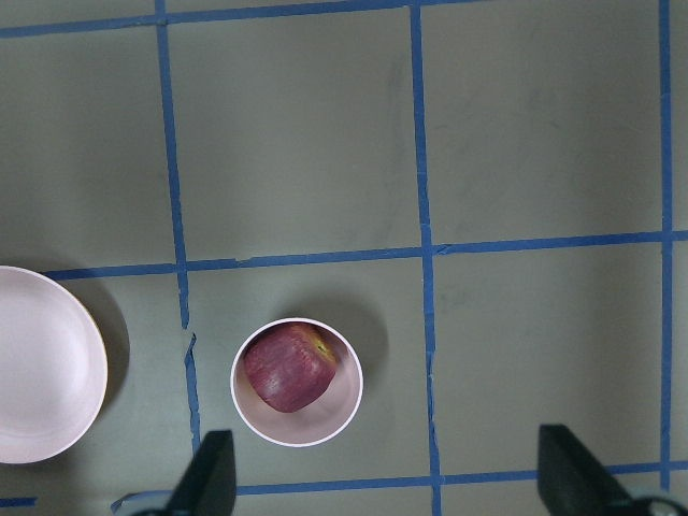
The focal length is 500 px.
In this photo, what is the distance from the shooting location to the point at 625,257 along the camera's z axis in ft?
1.589

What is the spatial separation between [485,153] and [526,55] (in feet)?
0.320

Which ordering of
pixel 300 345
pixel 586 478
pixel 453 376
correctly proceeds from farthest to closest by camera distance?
pixel 453 376 > pixel 300 345 > pixel 586 478

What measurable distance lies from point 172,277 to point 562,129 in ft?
1.323

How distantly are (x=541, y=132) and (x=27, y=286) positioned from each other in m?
0.515

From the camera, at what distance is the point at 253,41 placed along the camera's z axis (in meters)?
0.470

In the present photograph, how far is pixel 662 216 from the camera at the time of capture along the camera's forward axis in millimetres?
480

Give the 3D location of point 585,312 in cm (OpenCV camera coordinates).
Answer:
(23.5, 5.2, 48.9)

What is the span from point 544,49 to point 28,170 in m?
0.507

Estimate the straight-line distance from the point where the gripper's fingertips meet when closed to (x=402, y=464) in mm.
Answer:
383

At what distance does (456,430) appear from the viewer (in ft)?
1.653

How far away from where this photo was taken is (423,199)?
0.482 meters

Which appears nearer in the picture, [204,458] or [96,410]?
[204,458]

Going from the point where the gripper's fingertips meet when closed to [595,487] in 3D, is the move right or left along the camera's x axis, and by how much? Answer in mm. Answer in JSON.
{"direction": "right", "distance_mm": 45}

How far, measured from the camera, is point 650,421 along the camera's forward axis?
19.65 inches

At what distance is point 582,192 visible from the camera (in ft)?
1.573

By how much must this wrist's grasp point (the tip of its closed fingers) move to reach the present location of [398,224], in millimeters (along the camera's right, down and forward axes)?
(39, -92, 325)

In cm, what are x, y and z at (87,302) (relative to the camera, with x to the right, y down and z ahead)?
(-25.6, 4.3, 49.4)

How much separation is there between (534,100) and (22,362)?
0.564 m

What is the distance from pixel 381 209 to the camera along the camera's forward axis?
48.4cm

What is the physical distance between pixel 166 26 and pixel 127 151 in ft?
0.404

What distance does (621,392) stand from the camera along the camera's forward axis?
0.496 m

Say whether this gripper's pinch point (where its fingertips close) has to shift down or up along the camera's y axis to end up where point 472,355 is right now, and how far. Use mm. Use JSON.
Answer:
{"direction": "down", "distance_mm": 37}

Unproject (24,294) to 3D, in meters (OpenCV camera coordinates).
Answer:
(-0.315, 0.034, 0.487)

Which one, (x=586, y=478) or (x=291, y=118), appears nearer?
(x=586, y=478)

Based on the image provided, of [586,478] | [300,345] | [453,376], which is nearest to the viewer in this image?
[586,478]
